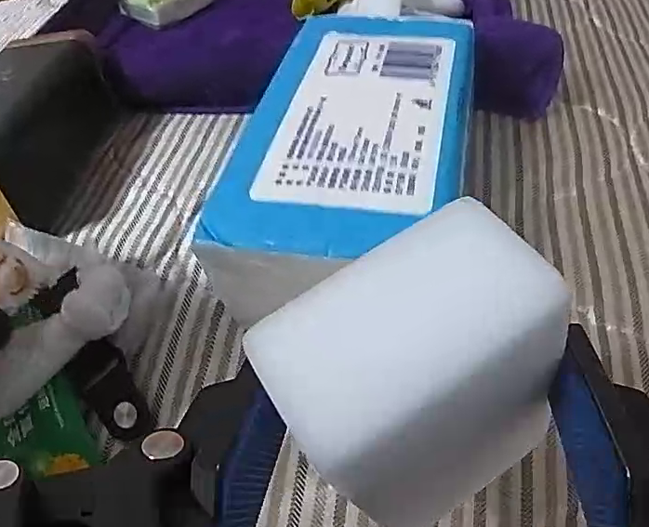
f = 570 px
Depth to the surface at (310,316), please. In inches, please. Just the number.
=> 3.7
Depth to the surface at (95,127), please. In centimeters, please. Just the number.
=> 32.4
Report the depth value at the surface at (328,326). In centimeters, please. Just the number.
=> 9.3
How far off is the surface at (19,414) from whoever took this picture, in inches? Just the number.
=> 8.6
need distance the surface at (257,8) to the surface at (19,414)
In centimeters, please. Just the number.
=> 33.1
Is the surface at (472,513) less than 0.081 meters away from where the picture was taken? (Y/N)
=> N
